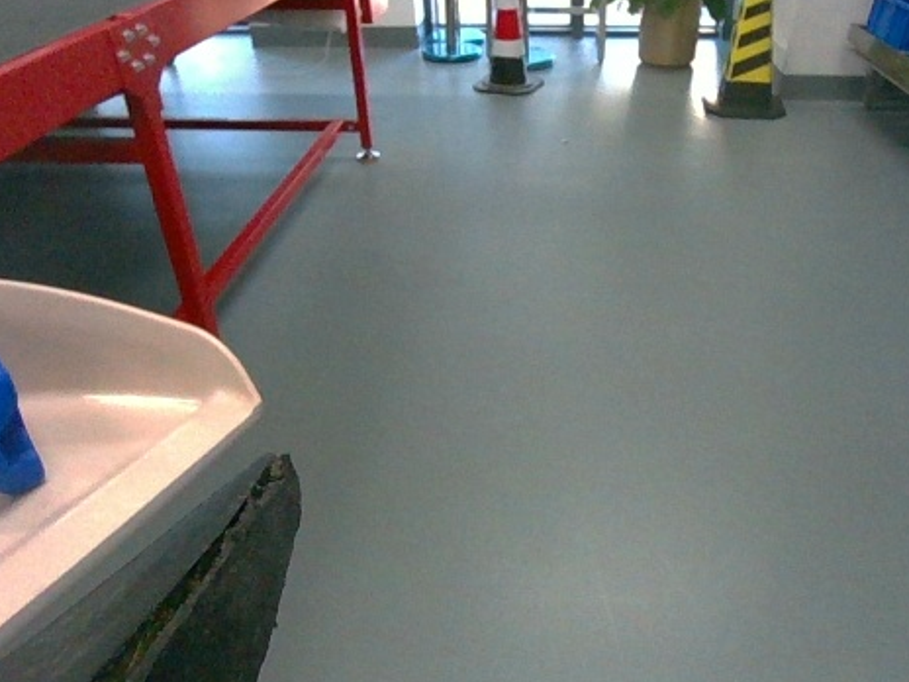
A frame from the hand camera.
To bring the tool in line with the tray at (118, 408), nudge it left.
The depth of the tray at (118, 408) is 30.3 centimetres.
